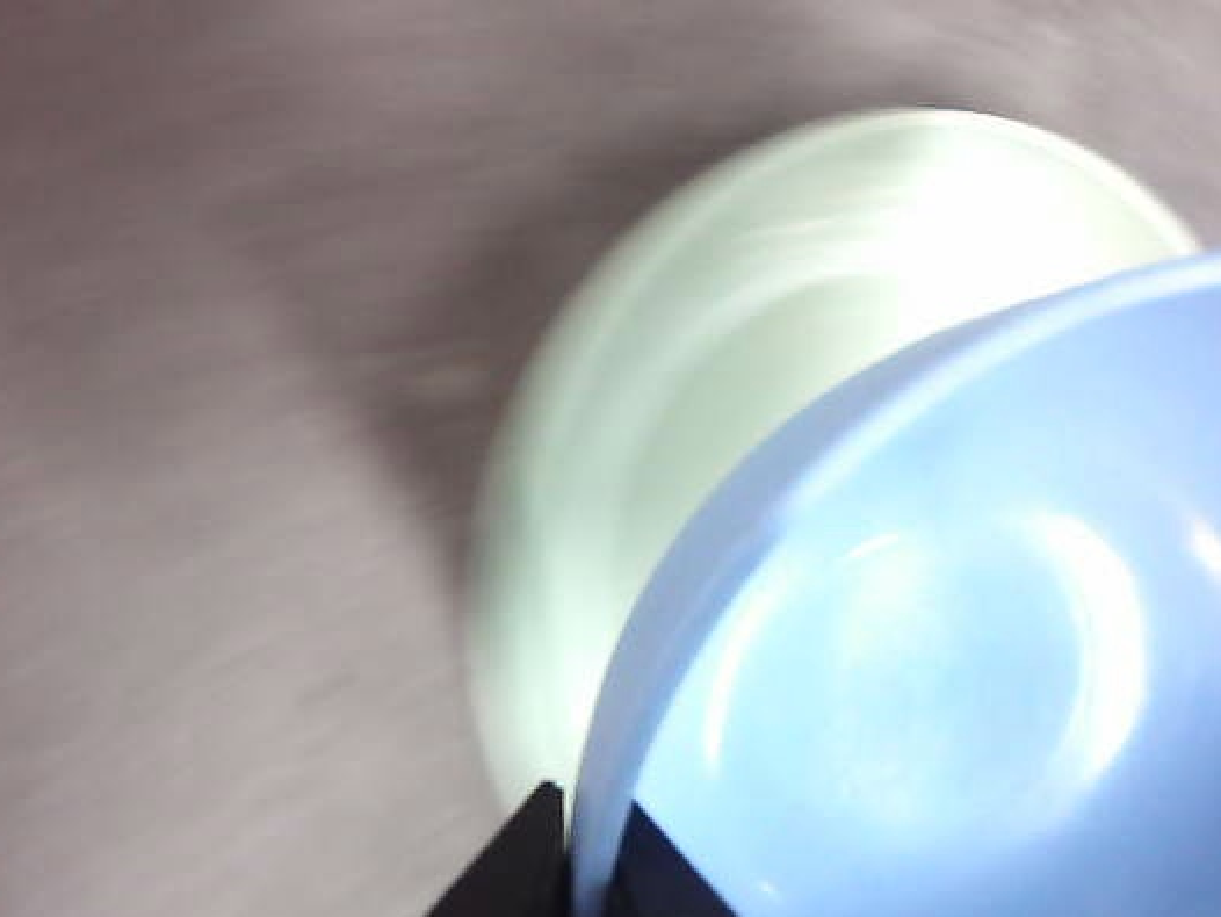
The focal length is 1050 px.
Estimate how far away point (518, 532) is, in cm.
23.4
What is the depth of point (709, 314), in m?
0.23
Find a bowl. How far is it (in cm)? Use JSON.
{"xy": [983, 723], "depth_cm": 17.5}
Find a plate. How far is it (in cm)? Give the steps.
Location: (750, 349)
Endpoints: (465, 627), (1039, 131)
Span in the image = √((1039 - 465)² + (627 - 131)²) = 759 px
Actual span ≈ 16.6 cm
Distance from the camera = focal length · actual span / span in the image = 1050 · 16.6 / 759 = 23.0 cm
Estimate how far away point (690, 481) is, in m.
0.24
